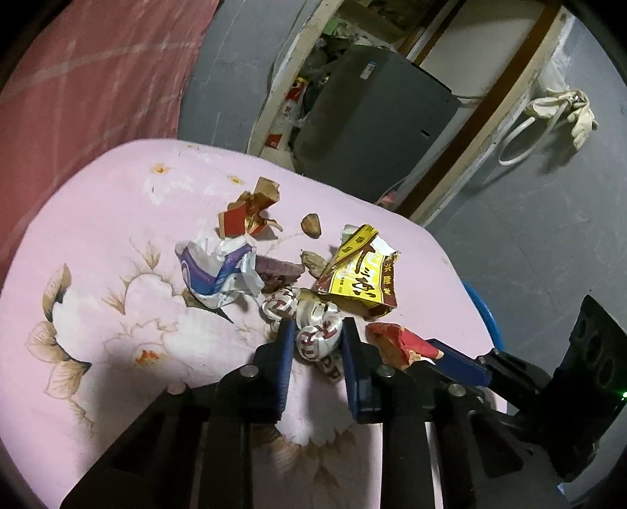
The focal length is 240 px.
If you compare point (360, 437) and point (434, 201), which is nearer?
point (360, 437)

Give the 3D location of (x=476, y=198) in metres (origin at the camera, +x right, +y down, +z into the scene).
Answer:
(0.668, -0.272, 0.806)

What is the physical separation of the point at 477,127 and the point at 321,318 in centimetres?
99.1

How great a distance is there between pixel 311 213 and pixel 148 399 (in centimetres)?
19.9

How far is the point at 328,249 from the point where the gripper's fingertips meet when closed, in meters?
0.09

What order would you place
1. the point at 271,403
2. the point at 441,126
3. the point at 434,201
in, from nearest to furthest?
the point at 271,403
the point at 434,201
the point at 441,126

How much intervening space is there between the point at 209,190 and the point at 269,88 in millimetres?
480

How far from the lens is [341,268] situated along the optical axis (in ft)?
0.55

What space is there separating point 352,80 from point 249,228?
1.11 m

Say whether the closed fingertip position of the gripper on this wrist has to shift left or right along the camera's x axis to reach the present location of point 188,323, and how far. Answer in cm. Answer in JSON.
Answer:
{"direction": "left", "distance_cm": 6.1}

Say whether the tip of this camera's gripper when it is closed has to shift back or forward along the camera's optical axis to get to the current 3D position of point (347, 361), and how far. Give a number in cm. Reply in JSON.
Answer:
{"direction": "back", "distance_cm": 3.8}

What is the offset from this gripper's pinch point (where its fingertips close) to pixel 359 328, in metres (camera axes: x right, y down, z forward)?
(0.030, 0.009, 0.026)

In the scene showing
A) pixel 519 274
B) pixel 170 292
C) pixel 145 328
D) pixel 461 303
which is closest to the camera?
pixel 145 328

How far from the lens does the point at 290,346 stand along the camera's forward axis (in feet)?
0.32

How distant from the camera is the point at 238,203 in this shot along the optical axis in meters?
0.15

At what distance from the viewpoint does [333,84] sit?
103.3cm

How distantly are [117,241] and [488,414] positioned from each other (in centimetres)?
18.8

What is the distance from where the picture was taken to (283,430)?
0.09 metres

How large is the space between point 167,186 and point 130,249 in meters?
0.06

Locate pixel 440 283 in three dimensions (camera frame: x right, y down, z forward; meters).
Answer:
(0.144, 0.022, 0.249)

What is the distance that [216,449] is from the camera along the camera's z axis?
0.144 feet

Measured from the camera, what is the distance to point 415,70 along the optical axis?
706 mm

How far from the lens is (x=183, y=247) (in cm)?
12.8

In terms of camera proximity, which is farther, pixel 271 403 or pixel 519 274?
pixel 519 274

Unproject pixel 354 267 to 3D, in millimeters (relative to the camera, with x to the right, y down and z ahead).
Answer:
(28, 2, 172)

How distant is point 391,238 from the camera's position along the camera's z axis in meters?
0.27

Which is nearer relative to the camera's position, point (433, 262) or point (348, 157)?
point (433, 262)
